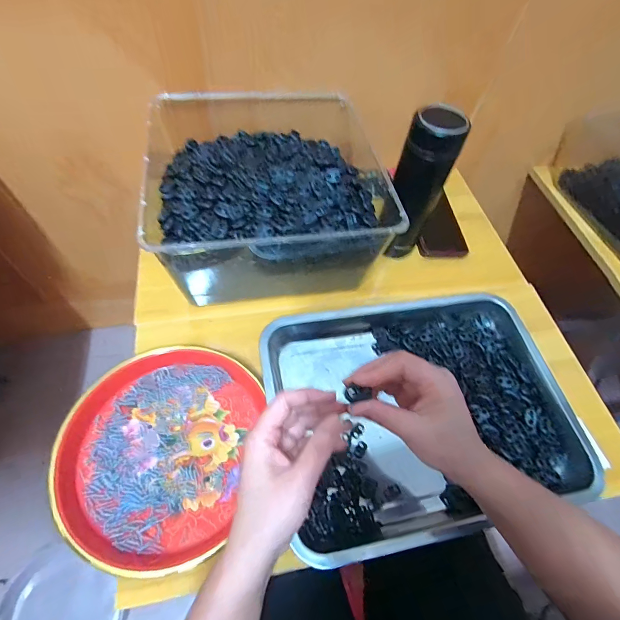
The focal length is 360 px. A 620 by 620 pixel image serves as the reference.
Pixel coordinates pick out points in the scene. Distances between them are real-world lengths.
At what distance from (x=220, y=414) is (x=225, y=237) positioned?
209mm

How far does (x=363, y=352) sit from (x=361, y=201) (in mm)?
208

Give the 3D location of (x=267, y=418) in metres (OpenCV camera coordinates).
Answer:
(-0.032, 0.082, 0.270)

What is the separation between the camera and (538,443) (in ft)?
1.465

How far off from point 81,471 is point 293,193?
0.393m

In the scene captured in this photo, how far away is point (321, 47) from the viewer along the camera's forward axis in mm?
798

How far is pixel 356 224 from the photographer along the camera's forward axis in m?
0.465

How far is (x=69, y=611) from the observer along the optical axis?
0.780 meters

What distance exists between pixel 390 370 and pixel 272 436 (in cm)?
10.3

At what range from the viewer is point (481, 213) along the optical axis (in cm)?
67.7

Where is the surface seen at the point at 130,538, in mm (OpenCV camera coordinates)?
(-177, 226, 353)

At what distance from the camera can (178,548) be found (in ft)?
1.158

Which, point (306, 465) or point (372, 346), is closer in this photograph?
point (306, 465)

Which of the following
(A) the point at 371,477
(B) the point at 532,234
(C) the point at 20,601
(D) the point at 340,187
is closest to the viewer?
(A) the point at 371,477

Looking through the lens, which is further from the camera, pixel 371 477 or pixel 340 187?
pixel 340 187

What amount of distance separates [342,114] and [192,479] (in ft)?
2.082

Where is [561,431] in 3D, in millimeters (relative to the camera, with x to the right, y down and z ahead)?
(315, 152, 448)

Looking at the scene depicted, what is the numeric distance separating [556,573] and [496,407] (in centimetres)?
19.2

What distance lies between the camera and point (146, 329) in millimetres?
483

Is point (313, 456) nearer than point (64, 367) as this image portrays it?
Yes

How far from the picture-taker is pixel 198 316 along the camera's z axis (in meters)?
0.507

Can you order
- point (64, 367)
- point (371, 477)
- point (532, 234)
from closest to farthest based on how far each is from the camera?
point (371, 477) < point (64, 367) < point (532, 234)

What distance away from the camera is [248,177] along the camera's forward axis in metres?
0.463
